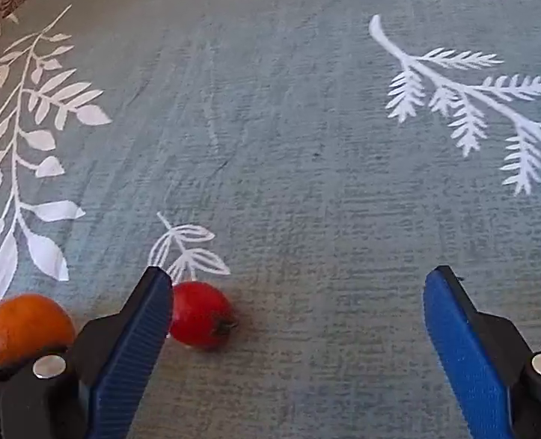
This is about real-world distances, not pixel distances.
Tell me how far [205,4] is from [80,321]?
281mm

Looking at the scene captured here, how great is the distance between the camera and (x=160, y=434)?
15.5 cm

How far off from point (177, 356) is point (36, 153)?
0.640ft

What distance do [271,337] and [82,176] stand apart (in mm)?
160

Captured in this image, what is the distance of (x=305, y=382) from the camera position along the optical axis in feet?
0.516

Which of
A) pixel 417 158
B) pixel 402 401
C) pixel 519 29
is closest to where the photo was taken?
pixel 402 401

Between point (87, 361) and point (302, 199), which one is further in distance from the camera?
point (302, 199)

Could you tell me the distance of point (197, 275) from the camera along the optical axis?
0.199 metres

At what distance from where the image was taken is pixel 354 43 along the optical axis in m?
0.277

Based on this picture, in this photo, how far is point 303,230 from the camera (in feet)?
0.658

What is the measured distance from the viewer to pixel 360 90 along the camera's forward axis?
0.813ft

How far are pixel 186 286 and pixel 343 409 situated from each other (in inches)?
2.87

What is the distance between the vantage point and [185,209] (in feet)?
0.738

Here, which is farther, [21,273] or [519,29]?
[519,29]

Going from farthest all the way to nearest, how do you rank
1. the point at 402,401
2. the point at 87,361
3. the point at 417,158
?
the point at 417,158
the point at 402,401
the point at 87,361

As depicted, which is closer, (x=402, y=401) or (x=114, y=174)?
(x=402, y=401)

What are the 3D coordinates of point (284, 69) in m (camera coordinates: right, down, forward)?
(0.009, -0.094, 0.278)

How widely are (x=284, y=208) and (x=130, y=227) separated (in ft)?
0.260

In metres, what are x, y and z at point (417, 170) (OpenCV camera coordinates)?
(0.068, -0.022, 0.204)

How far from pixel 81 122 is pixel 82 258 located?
0.400 feet

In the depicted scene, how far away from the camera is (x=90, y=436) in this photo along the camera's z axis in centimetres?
6.8

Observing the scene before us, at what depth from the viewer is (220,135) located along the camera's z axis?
253mm

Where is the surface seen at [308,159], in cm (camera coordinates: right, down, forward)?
(1.9, -2.9, 22.5)
